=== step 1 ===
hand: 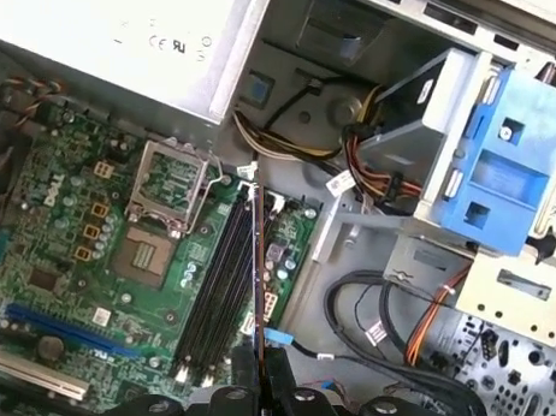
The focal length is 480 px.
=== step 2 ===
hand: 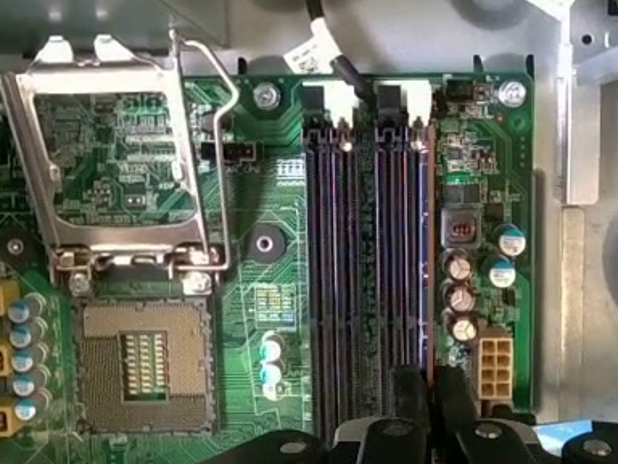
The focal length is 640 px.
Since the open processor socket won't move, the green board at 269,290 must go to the left in the image to meet it.
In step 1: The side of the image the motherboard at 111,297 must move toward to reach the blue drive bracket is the right.
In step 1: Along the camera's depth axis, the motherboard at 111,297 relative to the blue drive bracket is farther.
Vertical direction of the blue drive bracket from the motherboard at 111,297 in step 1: up
